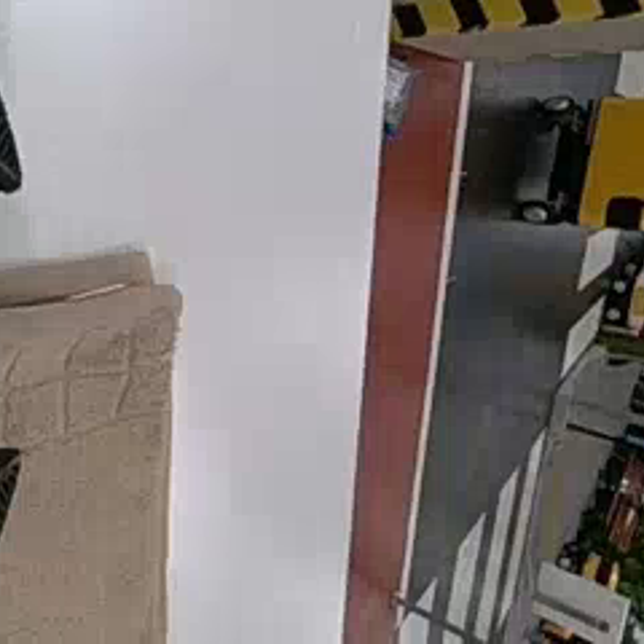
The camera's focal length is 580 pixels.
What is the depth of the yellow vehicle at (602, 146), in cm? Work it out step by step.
True size ≈ 69.9 cm
Edges: (597, 227), (605, 101)
Size in the image = √((605 - 597)² + (227 - 101)²) = 126 px
Distance = focal length · true size / size in the image = 580 · 69.9 / 126 = 321.8 cm
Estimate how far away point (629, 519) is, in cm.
930.9
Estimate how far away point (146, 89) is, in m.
0.285
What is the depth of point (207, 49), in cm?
30.7
